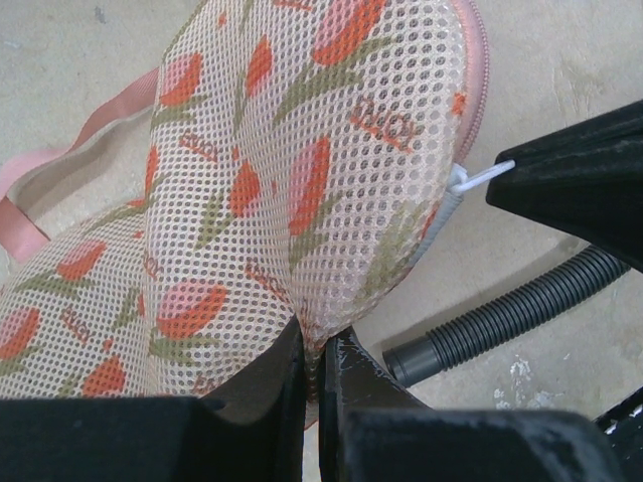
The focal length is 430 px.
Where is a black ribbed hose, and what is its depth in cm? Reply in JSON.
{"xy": [532, 304], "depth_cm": 24.7}
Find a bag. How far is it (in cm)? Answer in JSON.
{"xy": [316, 95], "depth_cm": 12.8}
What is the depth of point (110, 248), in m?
0.210
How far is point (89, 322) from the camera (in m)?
0.199
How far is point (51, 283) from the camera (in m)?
0.210
